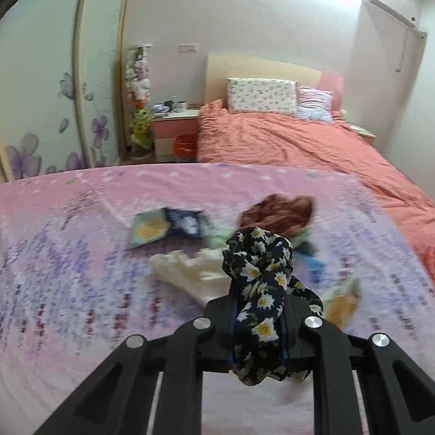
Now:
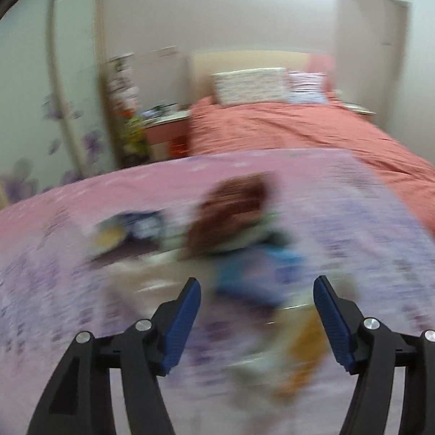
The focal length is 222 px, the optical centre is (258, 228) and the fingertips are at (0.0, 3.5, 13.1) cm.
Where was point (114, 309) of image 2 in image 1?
[155, 297]
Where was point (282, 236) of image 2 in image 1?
[311, 246]
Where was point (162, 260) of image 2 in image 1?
[212, 257]
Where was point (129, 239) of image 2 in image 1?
[175, 233]
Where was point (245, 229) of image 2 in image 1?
[292, 238]
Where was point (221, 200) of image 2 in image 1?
[276, 213]
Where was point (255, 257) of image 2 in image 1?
[294, 260]
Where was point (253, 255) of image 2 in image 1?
[293, 258]
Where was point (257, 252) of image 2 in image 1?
[295, 256]
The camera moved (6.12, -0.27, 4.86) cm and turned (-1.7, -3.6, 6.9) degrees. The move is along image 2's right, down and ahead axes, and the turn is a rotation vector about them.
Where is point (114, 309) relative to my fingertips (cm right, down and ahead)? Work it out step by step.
Same point in image 1: (155, 297)
Lens distortion: too large to triangulate
Estimated depth ≈ 18.0 cm
Right of the camera ≈ -14.6 cm
Down from the camera ≈ 8.2 cm
From the fingertips = (right, down, depth) − fingertips = (-14.6, 8.2, 18.0) − (0.0, 3.5, 13.1) = (-14.6, 4.7, 4.9) cm
If I closed now, would that point be between the fingertips? no
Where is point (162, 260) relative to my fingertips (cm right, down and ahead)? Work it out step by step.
Same point in image 1: (212, 257)
Lens distortion: too large to triangulate
Estimated depth ≈ 19.2 cm
Right of the camera ≈ -9.0 cm
Down from the camera ≈ 3.0 cm
From the fingertips = (right, down, depth) − fingertips = (-9.0, 3.0, 19.2) − (0.0, 3.5, 13.1) = (-9.0, -0.5, 6.1) cm
If I closed now, would that point be between the fingertips? no
